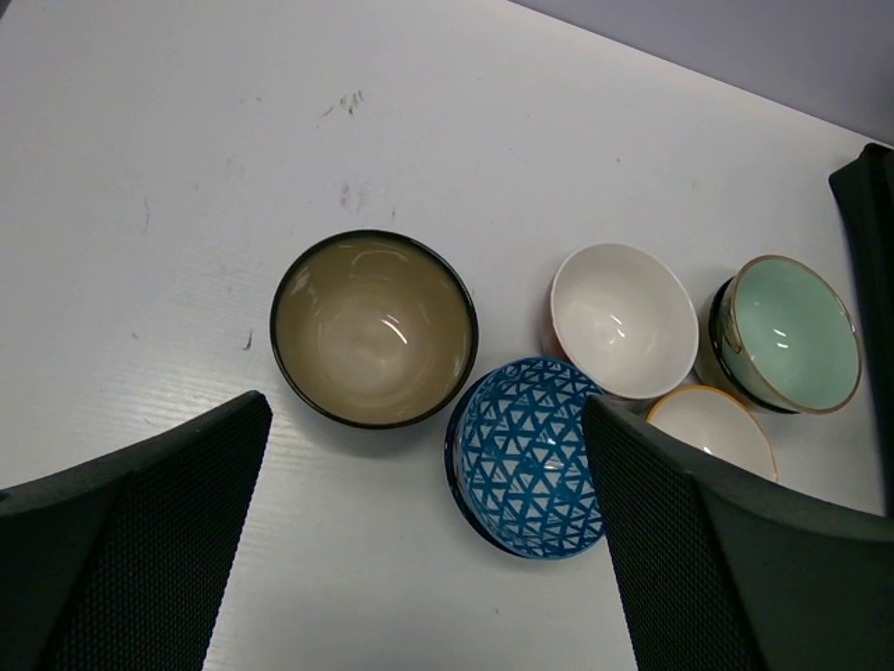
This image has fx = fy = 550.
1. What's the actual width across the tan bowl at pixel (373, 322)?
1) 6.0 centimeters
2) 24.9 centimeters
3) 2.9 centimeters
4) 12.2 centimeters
4)
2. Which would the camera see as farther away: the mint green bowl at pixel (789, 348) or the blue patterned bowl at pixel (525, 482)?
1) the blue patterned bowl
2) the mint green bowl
2)
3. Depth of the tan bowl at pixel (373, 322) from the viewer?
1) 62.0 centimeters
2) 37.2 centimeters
2)
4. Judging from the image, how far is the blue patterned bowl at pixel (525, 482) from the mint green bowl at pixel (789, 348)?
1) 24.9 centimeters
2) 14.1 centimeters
1)
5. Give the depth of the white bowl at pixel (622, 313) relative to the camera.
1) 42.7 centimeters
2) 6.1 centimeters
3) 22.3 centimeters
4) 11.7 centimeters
1)
